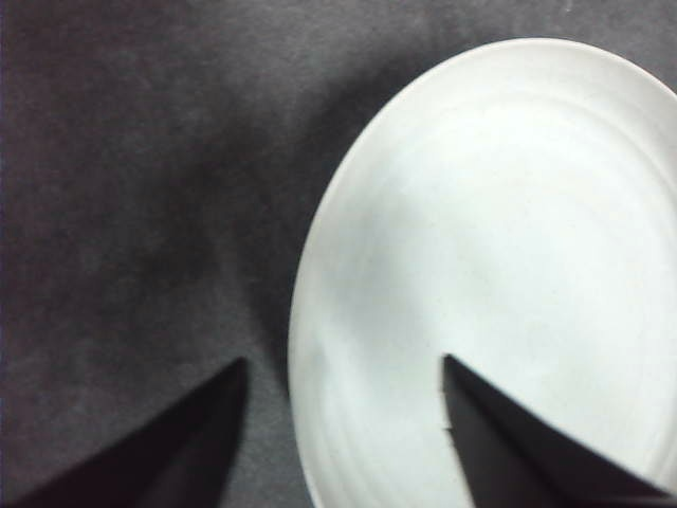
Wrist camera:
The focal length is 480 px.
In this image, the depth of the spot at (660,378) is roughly 20.9 cm.
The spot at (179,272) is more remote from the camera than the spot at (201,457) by 7.1 cm.
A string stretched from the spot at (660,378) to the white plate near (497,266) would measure 9.3 cm.
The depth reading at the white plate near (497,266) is 19.0 cm.
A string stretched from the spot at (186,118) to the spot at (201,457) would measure 11.8 cm.
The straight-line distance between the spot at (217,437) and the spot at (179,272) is 7.7 cm.
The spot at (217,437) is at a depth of 9.9 cm.
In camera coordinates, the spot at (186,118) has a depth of 16.8 cm.
